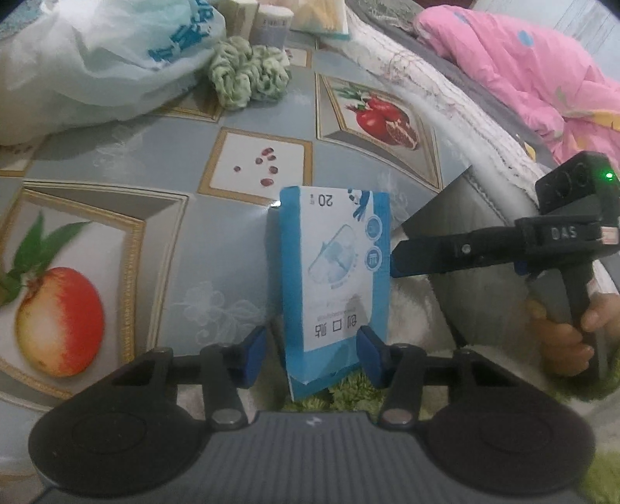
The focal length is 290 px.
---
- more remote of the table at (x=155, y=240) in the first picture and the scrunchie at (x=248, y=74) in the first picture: scrunchie
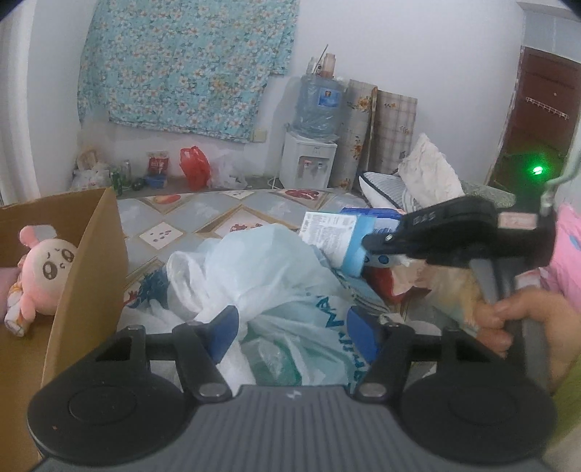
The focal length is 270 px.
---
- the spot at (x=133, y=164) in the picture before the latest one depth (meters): 0.144
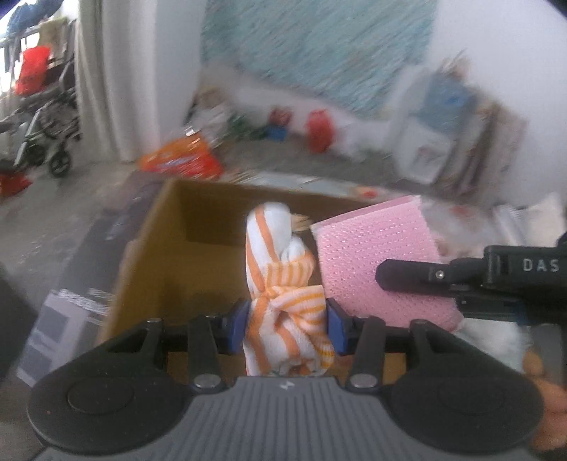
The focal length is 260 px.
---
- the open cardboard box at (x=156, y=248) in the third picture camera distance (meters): 0.260
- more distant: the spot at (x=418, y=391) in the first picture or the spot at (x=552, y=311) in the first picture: spot at (x=552, y=311) in the first picture
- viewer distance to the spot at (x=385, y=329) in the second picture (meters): 0.099
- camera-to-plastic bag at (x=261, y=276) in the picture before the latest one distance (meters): 0.198
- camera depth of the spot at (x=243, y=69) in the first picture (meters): 0.187
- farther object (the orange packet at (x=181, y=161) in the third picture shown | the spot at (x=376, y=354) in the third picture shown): orange packet at (x=181, y=161) in the third picture shown
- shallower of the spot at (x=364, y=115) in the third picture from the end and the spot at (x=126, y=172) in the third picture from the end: spot at (x=126, y=172) in the third picture from the end
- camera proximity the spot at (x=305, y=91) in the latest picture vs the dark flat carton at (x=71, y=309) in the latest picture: dark flat carton at (x=71, y=309) in the latest picture
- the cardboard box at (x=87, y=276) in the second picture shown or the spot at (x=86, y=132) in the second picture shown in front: cardboard box at (x=87, y=276) in the second picture shown
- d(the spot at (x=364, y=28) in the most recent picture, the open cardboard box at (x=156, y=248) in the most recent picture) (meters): 1.681
